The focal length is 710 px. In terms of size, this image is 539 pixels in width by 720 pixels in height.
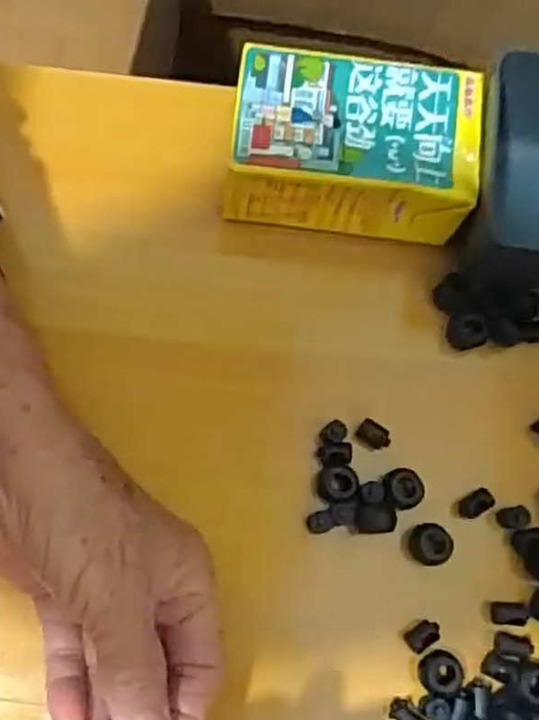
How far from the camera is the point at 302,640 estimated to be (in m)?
0.30

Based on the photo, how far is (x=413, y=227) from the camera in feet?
1.14

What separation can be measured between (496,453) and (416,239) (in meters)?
0.11

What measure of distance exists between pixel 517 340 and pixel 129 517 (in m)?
0.21

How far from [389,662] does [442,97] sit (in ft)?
0.81

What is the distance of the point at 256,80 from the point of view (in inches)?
12.72

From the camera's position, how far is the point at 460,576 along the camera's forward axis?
31.9cm

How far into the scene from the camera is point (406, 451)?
0.33m

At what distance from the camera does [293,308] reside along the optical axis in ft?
1.11

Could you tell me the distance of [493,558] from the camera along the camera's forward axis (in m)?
0.32

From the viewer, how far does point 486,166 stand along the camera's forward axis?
0.33 m

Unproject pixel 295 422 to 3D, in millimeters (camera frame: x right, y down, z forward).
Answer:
(10, 31, 326)

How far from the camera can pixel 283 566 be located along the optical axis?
0.31m

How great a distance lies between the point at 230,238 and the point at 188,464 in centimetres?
10.9

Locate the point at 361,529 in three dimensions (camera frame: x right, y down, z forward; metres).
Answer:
(0.038, 0.075, 0.308)

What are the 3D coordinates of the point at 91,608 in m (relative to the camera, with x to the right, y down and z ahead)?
(-0.060, 0.083, 0.225)
